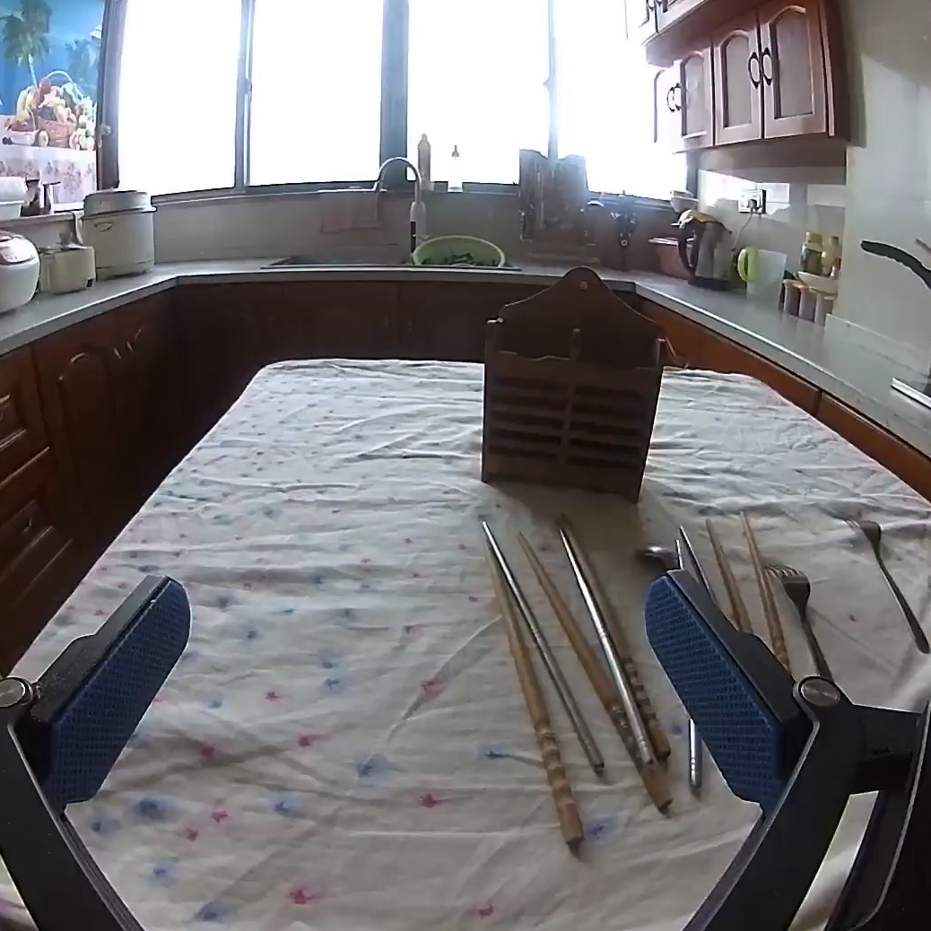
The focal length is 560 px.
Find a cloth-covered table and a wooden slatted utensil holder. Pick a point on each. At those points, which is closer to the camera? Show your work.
Cloth-covered table: at (307, 457), depth ≈ 51.8 cm
Wooden slatted utensil holder: at (569, 402), depth ≈ 43.6 cm
Compare the depths: 43.6 < 51.8
Answer: wooden slatted utensil holder
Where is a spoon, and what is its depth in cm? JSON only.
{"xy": [657, 556], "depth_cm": 35.6}
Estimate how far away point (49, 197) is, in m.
1.60
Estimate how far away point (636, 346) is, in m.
0.46
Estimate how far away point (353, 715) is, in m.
0.24
